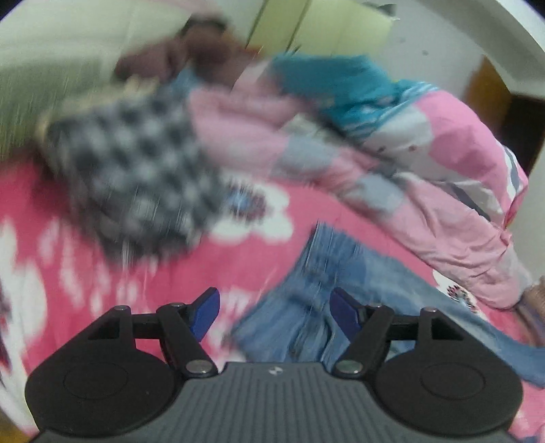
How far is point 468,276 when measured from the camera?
1.855 ft

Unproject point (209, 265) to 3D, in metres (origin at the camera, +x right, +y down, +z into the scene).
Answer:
(-0.085, 0.042, 0.328)

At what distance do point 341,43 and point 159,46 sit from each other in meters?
1.615

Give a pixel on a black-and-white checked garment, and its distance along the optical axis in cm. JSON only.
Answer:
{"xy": [136, 177], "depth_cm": 29.0}

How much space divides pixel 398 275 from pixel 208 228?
0.375 m

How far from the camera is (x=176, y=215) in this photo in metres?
0.308

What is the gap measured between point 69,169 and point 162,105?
19.9 centimetres

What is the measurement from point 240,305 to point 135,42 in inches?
36.86

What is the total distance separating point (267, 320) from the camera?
0.276m

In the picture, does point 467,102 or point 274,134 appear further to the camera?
point 467,102

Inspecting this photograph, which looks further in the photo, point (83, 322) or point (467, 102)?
point (467, 102)

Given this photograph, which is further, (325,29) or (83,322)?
(325,29)

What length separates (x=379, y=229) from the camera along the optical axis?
2.052ft

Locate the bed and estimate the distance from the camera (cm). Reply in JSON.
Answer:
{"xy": [143, 273], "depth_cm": 27.2}

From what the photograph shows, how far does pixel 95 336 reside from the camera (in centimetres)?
6.8

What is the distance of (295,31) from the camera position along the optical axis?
5.102 feet

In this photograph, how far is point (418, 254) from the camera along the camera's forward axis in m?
0.582

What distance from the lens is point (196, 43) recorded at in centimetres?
68.5

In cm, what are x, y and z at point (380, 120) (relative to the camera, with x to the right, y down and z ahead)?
(30.5, -32.6, 63.7)

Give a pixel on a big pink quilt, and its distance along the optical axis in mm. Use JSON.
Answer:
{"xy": [453, 191], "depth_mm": 654}
